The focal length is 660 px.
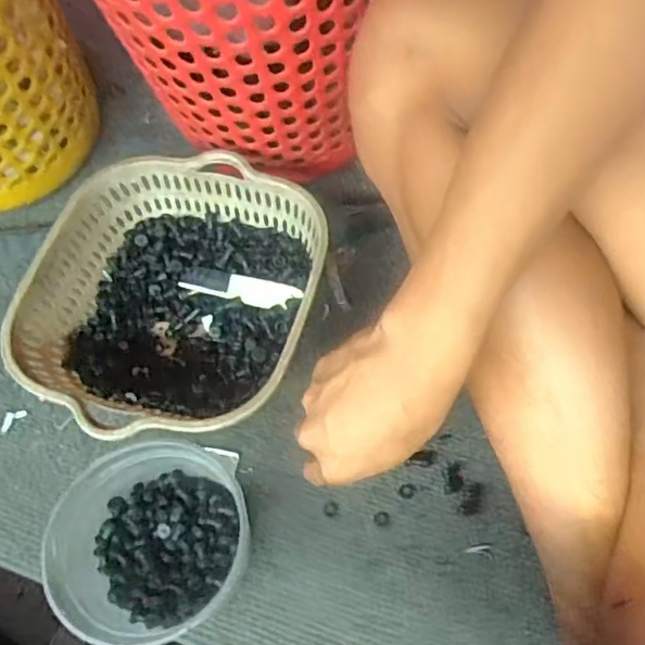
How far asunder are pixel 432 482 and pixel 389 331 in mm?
155

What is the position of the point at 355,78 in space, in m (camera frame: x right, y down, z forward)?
(0.021, -0.148, 0.397)

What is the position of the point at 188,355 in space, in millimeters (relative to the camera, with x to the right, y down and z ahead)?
(-100, 25, 509)

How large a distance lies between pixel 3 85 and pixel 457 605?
0.475 meters

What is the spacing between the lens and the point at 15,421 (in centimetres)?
51.0

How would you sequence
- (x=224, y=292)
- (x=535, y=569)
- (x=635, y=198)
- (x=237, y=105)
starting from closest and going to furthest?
(x=635, y=198) < (x=535, y=569) < (x=237, y=105) < (x=224, y=292)

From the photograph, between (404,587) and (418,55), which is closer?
(418,55)

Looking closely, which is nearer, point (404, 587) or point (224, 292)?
point (404, 587)

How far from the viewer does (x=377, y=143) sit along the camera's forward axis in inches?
15.66

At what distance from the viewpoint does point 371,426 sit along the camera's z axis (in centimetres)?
35.8

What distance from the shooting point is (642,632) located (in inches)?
12.37

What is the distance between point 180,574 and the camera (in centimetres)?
42.5

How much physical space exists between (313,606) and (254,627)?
3.9 cm

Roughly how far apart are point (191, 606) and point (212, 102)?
0.332 m

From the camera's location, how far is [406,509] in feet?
1.459

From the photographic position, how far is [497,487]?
44.2 centimetres

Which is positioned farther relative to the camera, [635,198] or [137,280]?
[137,280]

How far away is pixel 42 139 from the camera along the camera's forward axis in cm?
55.0

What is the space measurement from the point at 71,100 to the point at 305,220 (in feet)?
0.766

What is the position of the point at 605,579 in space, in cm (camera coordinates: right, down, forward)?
(15.1, 13.7, 33.7)

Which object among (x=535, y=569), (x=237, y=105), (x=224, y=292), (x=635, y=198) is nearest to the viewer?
(x=635, y=198)

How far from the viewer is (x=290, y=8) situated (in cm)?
39.0

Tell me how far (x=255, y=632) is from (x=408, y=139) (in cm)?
32.2
